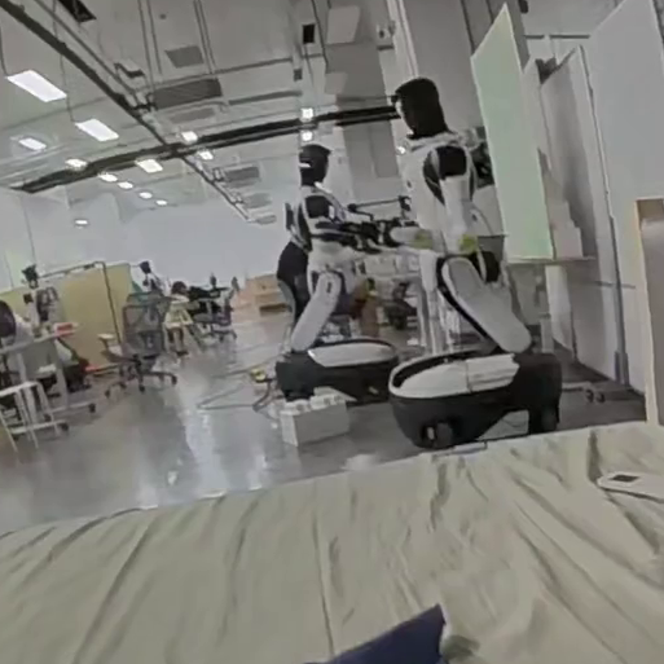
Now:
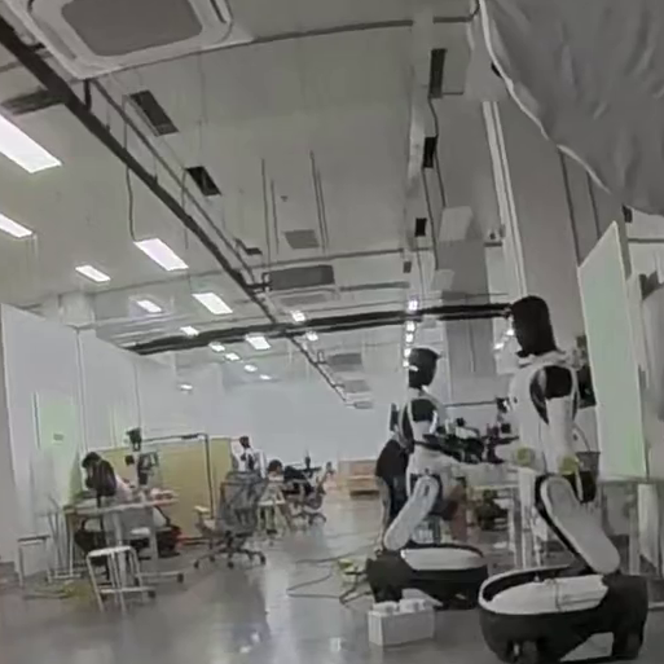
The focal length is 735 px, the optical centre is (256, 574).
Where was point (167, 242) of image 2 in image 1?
[43, 73]
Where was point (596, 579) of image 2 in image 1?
[506, 358]
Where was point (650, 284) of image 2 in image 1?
[547, 68]
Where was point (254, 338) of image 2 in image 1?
[145, 162]
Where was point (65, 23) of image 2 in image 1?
out of view
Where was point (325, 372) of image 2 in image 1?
[223, 189]
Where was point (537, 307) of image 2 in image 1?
[425, 88]
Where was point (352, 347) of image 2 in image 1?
[248, 161]
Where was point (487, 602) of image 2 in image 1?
[398, 389]
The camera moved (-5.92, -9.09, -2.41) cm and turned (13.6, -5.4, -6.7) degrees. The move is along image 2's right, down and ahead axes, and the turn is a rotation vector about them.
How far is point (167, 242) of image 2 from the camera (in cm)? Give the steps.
In image 1: (43, 73)
Lens distortion: too large to triangulate
Depth ~ 792.2 cm
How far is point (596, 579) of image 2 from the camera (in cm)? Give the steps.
In image 1: (506, 358)
Lens distortion: too large to triangulate
Depth ~ 287.6 cm
